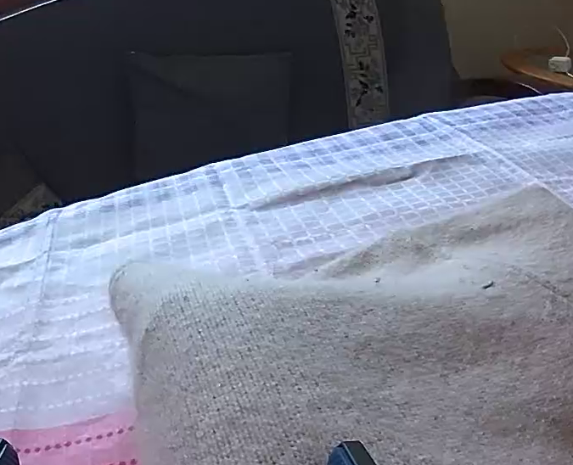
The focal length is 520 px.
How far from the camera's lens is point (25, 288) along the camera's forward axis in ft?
1.128

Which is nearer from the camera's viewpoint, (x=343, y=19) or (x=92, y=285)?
(x=92, y=285)

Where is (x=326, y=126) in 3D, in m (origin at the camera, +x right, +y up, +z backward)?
(0.102, 0.256, -1.254)

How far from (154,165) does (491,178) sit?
32.82 inches

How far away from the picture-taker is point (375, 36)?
4.008ft

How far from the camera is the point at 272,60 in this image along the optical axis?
1126mm

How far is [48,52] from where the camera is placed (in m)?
1.060

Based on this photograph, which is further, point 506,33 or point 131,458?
point 506,33

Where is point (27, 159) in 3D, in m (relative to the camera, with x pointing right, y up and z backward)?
(-0.594, 0.188, -1.110)

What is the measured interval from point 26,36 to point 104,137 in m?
0.311

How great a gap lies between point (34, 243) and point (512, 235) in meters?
0.366

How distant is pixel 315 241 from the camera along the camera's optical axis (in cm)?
35.1

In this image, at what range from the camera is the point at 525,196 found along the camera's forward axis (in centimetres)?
24.4

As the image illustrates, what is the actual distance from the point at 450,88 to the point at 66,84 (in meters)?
0.955

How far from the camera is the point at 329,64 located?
1.209 m

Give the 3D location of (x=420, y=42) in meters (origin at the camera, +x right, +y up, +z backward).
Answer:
(0.359, 0.487, -1.255)

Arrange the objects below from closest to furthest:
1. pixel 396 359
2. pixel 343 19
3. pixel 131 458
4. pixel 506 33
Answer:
pixel 396 359
pixel 131 458
pixel 343 19
pixel 506 33

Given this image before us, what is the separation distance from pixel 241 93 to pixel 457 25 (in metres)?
0.796

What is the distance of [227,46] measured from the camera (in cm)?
113.9

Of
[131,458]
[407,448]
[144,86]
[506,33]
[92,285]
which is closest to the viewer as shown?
[407,448]

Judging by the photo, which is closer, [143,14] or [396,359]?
[396,359]

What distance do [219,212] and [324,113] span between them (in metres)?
0.889

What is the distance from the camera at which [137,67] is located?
1.078 m
